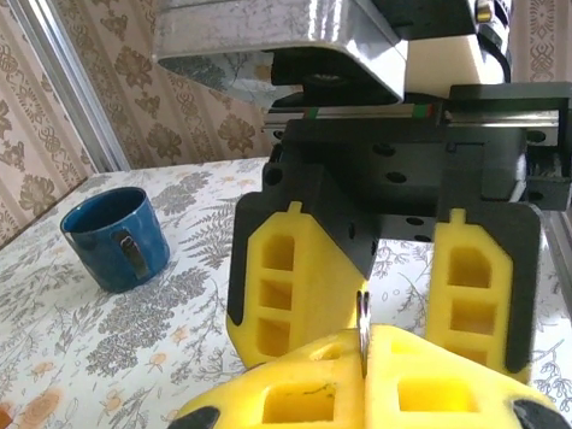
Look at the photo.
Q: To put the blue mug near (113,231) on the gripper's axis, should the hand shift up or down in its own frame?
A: Down
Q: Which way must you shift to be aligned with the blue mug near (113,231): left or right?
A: Left
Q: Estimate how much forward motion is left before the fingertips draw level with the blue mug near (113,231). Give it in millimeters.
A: 326 millimeters
